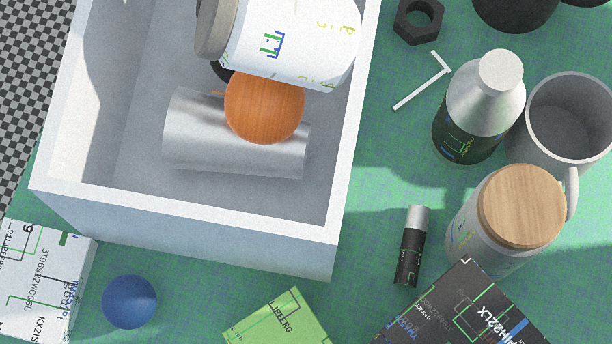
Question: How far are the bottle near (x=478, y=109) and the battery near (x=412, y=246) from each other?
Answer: I get 14 cm.

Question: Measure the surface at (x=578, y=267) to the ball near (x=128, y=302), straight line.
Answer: Approximately 36 cm.

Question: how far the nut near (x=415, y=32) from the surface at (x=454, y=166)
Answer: Just about 12 cm.

